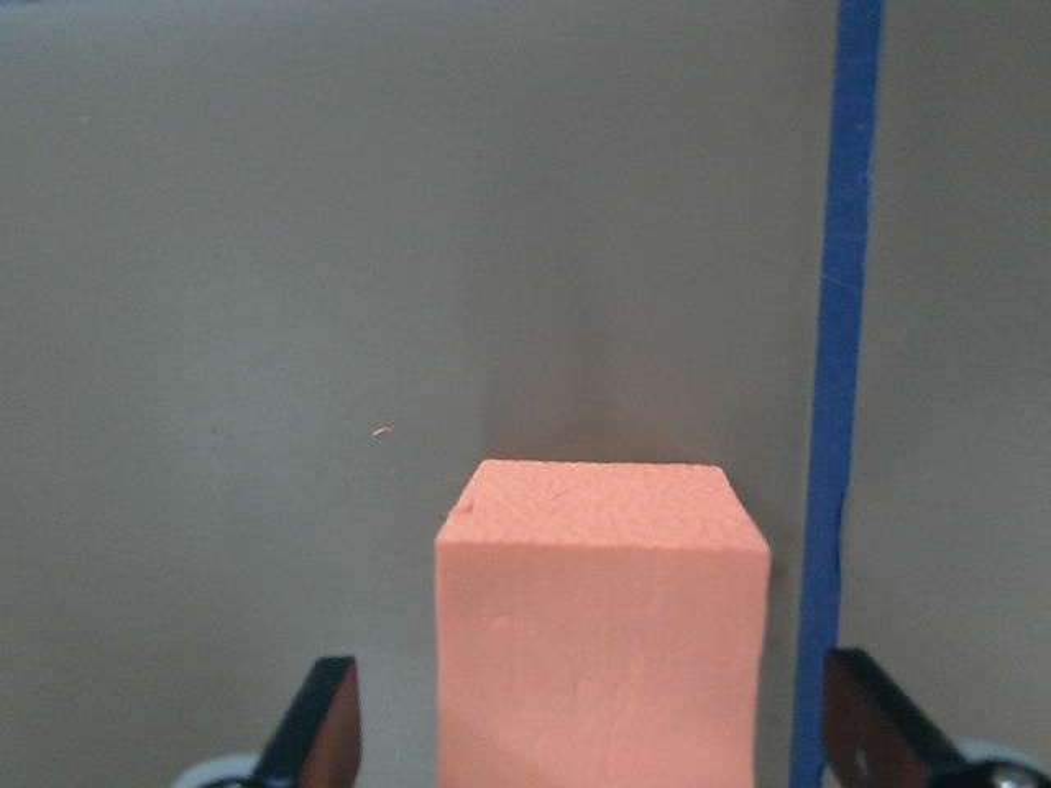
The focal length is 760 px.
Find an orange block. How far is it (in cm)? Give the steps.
Pixel: (603, 586)
Opposite edges: (437, 623), (764, 623)
Apparent size = 764 - 437 = 327 px
Real size ≈ 5.9 cm
Distance = focal length × real size / apparent size = 760 × 5.9 / 327 = 13.7 cm
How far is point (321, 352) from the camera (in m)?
0.194
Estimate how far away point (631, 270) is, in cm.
18.6
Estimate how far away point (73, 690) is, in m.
0.213
